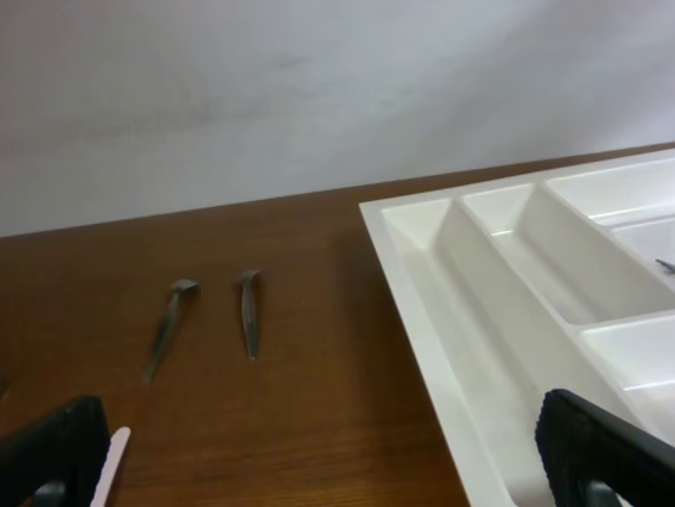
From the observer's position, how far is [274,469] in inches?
10.80

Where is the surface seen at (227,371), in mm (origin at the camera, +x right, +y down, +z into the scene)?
(-86, 91, 352)

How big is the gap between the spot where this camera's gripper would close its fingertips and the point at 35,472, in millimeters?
51

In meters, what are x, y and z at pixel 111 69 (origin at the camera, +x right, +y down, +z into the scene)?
(-0.276, -0.224, 0.549)

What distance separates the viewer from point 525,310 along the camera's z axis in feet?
1.070

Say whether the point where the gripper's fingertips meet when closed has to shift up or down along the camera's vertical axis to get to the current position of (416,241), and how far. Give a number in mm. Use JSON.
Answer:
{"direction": "up", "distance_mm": 46}

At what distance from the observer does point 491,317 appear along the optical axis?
0.369 meters

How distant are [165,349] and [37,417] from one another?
10.2 centimetres

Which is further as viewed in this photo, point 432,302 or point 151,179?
point 151,179

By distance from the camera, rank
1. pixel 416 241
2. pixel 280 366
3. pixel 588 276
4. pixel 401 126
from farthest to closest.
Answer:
pixel 401 126 → pixel 416 241 → pixel 588 276 → pixel 280 366

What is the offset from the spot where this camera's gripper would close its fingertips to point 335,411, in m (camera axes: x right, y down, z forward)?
(0.002, 0.072, 0.211)

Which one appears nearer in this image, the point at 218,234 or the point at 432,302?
the point at 432,302

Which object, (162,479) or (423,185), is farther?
(423,185)

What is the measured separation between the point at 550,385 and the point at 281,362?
188 mm

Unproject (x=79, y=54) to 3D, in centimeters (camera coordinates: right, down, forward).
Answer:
(-31.1, -24.0, 53.9)

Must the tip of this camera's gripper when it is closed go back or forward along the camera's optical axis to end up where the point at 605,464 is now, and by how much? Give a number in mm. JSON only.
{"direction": "back", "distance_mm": 20}

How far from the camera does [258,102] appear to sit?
57.3 centimetres

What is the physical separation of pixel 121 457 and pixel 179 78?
0.440m

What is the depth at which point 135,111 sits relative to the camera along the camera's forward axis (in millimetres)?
574

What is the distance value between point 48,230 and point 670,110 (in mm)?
865

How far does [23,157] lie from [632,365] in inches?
27.81

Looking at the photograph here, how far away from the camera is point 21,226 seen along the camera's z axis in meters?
0.642

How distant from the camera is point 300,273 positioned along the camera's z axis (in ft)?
1.503

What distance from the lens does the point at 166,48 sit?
54.0 cm

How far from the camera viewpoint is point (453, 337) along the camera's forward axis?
0.359m

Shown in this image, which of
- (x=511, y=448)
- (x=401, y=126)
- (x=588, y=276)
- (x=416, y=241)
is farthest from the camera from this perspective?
(x=401, y=126)

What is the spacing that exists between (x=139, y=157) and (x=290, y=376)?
0.411 meters
